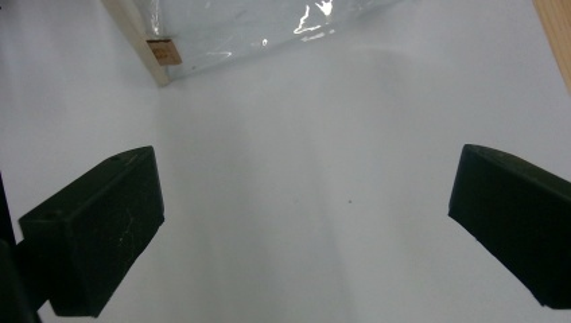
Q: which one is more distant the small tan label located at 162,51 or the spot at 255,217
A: the spot at 255,217
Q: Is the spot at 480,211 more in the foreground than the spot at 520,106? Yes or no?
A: yes
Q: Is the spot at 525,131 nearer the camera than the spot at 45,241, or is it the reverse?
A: the spot at 45,241
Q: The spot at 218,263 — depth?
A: 24.8 cm
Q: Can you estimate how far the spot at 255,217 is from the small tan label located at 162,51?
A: 14.9 cm
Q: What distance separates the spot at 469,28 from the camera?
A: 25.2 cm
